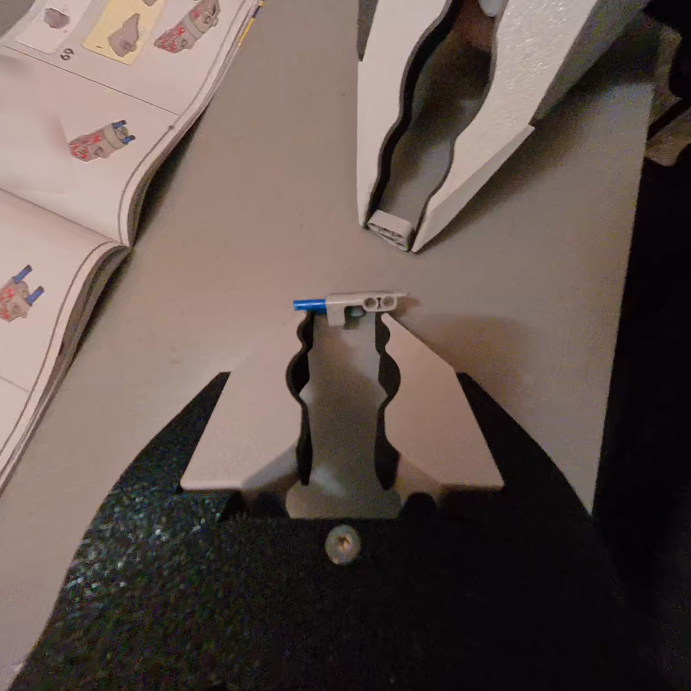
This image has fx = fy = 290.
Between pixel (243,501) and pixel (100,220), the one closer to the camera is pixel (243,501).
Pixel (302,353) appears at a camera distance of 4.1 in.
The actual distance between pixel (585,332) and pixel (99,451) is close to 10.3 in.
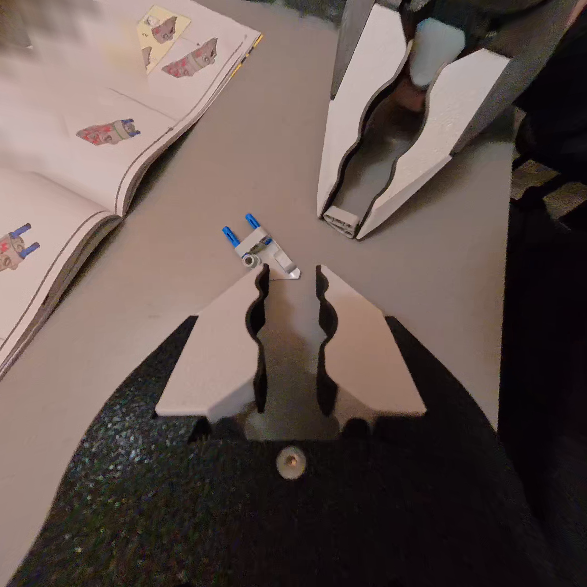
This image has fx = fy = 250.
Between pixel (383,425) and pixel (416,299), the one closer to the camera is pixel (383,425).
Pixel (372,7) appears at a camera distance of 4.7 in.
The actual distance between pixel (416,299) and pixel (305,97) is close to 7.1 in.
